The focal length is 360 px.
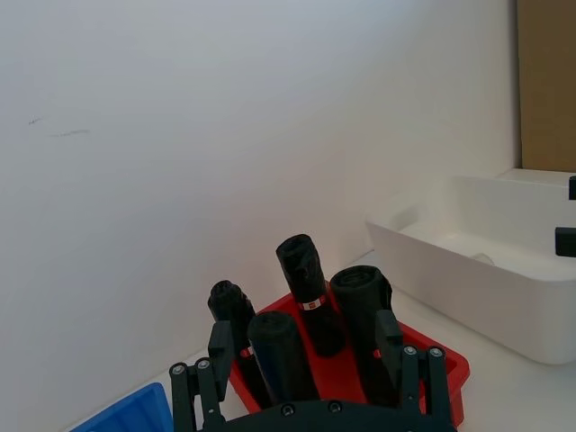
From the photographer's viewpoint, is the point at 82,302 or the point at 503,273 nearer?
the point at 503,273

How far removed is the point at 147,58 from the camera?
1.405 ft

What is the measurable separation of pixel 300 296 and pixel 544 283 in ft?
0.772

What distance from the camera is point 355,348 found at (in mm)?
322

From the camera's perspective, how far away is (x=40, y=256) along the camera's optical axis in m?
0.407

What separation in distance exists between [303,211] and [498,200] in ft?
0.966

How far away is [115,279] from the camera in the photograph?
0.453 meters

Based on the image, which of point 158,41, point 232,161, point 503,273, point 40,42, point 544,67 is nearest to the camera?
point 503,273

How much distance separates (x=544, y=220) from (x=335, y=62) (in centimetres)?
37.8

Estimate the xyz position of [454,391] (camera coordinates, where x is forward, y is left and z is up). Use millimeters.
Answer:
(286, -135, -147)

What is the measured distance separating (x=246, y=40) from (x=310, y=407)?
47.4 cm

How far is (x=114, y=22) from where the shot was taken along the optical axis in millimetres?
406

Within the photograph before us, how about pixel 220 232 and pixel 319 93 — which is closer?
pixel 220 232

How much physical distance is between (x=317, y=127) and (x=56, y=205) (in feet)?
1.221

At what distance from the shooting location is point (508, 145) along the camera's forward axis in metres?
0.824

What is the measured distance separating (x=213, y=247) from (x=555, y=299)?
400 millimetres

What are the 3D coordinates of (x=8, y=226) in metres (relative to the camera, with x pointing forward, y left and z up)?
(0.387, 0.310, -0.017)

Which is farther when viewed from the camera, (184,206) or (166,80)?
(184,206)

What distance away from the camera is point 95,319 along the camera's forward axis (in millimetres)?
449

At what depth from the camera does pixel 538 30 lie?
0.711 metres

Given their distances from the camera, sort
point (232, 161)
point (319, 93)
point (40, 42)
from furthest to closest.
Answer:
1. point (319, 93)
2. point (232, 161)
3. point (40, 42)

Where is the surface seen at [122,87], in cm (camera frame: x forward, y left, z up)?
(42.1, 19.9, 14.7)

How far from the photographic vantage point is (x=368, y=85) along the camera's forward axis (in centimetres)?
59.6
